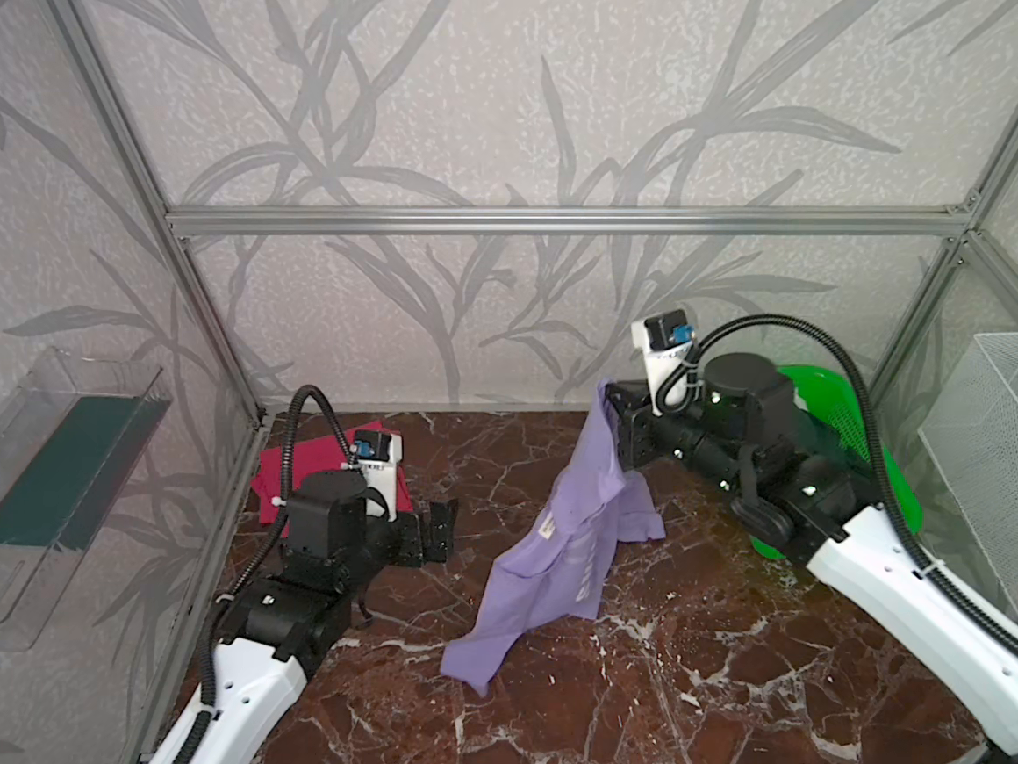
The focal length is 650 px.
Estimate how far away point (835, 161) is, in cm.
93.2
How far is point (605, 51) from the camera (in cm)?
82.2
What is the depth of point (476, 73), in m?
0.841
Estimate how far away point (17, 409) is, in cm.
71.4
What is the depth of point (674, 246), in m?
1.037
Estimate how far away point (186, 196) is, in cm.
95.7
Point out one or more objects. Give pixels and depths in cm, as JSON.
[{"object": "aluminium horizontal frame bar", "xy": [176, 219], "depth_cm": 96.1}]
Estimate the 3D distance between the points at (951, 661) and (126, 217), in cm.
109.2
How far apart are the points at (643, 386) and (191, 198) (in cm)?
77.4
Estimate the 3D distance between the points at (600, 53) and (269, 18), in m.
0.410
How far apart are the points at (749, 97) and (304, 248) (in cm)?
68.9
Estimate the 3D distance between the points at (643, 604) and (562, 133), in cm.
68.8
